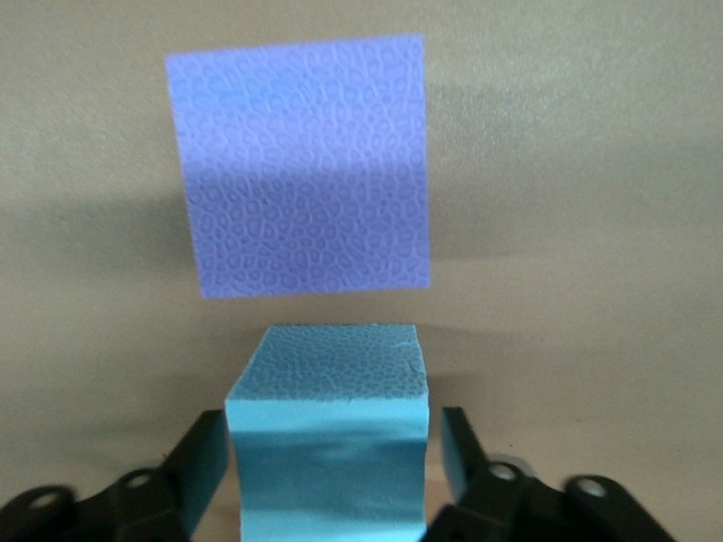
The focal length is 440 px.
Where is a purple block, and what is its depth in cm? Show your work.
Position in the image: (302, 141)
Opposite edges: (294, 45), (307, 291)
Size in pixels = sqrt((307 - 294)^2 + (291 - 45)^2) = 246 px
Real size: about 8.8 cm
Depth = focal length * real size / size in pixels = 440 * 8.8 / 246 = 15.7 cm
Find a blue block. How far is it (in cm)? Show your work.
Position in the image: (328, 407)
Opposite edges: (231, 433), (427, 433)
Size in pixels = 427 - 231 = 196 px
Real size: about 5.8 cm
Depth = focal length * real size / size in pixels = 440 * 5.8 / 196 = 13.0 cm
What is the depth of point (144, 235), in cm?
16.7
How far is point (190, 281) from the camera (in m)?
0.171
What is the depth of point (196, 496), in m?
0.111
